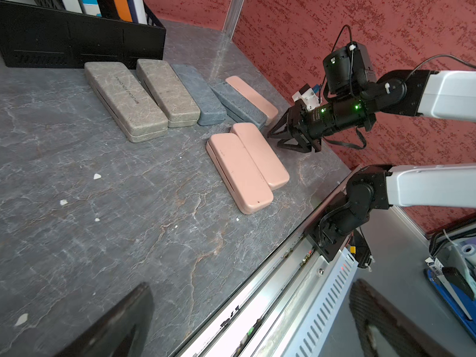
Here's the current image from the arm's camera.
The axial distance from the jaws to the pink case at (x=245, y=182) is 25.7 cm.
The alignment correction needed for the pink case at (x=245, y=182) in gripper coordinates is 1.1 cm left and 8.4 cm down.
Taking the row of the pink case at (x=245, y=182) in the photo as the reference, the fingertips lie below it.
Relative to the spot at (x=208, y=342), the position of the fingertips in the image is higher.
